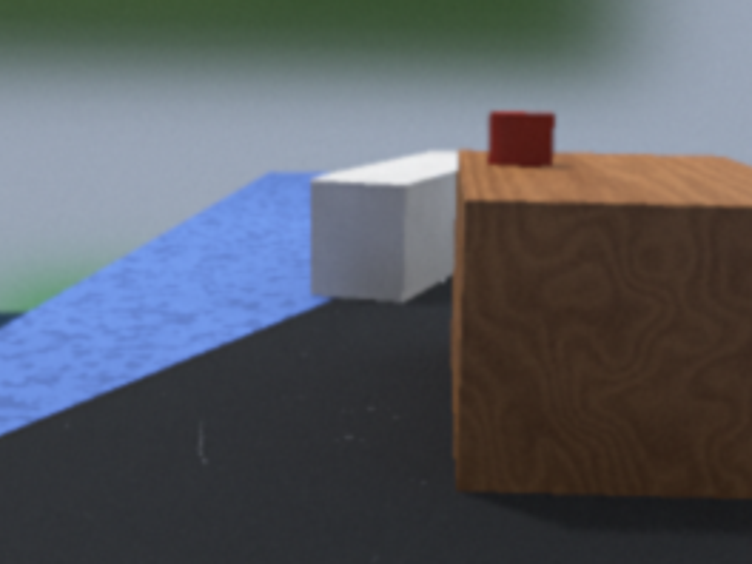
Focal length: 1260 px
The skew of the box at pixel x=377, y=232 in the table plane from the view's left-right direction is 71°.
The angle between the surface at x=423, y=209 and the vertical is 0°.
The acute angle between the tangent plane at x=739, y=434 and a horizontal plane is 90°.
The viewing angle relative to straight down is 80°.
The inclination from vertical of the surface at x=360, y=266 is 0°.
